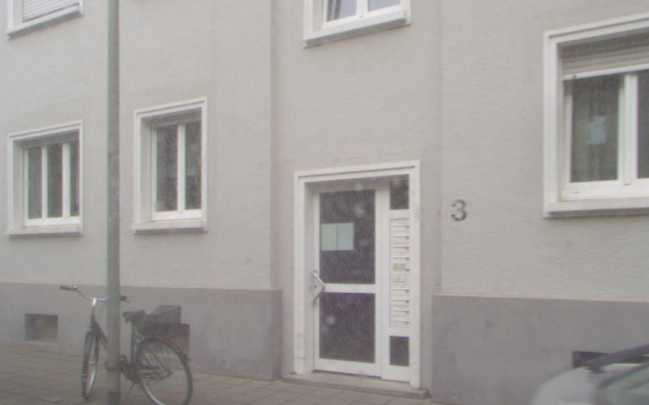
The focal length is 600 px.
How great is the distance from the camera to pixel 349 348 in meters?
6.69

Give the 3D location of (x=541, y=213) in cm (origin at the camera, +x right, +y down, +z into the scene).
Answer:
(197, 10, 553)

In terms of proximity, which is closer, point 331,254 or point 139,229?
point 331,254

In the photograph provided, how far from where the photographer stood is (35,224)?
9662mm

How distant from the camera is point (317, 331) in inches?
275

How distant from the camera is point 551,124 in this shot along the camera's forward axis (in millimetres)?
5557

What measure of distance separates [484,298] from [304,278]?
7.00 feet

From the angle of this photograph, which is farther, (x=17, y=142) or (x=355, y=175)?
(x=17, y=142)

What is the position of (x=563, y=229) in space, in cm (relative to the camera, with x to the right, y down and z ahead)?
(213, 24, 542)

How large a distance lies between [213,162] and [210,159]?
0.07m

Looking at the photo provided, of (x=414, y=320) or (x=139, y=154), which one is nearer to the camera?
(x=414, y=320)

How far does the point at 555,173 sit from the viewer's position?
5521 mm

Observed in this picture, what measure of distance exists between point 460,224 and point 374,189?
1.18m

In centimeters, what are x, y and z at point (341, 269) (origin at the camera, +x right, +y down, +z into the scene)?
(20, 74, 687)

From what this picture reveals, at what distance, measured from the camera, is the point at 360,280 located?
6.70 metres

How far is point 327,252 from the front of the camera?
704 centimetres

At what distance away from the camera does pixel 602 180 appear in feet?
18.6

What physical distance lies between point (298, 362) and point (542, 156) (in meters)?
3.38

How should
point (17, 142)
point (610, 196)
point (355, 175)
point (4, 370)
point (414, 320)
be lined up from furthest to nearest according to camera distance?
point (17, 142), point (4, 370), point (355, 175), point (414, 320), point (610, 196)

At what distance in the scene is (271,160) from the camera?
7127mm

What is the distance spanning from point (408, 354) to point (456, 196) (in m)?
1.70

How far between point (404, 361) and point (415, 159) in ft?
6.81

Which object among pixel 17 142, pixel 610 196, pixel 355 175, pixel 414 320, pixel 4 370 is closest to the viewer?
pixel 610 196
